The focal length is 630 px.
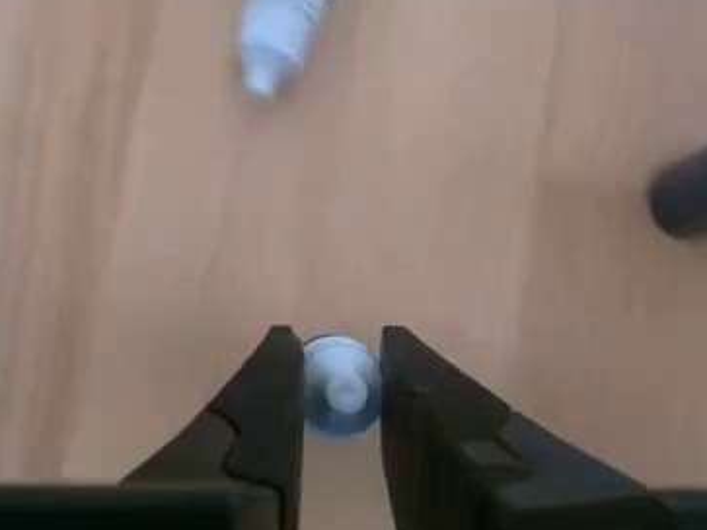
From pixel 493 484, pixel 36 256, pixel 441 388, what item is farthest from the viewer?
pixel 36 256

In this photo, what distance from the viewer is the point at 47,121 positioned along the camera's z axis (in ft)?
0.467

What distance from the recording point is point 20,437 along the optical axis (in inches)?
5.19

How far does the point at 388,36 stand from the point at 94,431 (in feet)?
0.371

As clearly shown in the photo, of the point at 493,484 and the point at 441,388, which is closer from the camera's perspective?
the point at 493,484

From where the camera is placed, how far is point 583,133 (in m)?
0.153

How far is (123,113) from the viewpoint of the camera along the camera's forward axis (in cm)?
14.4

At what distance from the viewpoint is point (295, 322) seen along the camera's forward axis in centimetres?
14.1

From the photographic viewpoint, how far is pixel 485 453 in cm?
6.9

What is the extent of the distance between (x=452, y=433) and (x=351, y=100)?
9.6 cm

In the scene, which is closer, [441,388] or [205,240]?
[441,388]

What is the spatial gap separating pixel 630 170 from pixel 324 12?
7.9 cm

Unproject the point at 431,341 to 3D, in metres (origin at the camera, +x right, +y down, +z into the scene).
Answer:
(0.017, 0.017, 0.143)

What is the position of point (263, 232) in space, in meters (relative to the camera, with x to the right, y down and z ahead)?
(-0.021, -0.007, 0.143)

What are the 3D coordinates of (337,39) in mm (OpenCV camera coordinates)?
(-4, -53, 151)

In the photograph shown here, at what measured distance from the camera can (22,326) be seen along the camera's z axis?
0.135 meters

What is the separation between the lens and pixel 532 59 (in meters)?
0.154

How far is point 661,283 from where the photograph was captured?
5.88 inches

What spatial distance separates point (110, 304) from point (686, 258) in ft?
0.424

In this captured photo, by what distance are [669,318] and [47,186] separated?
0.469 feet

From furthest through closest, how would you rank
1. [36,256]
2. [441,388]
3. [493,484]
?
1. [36,256]
2. [441,388]
3. [493,484]

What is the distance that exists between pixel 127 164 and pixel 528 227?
0.304 ft
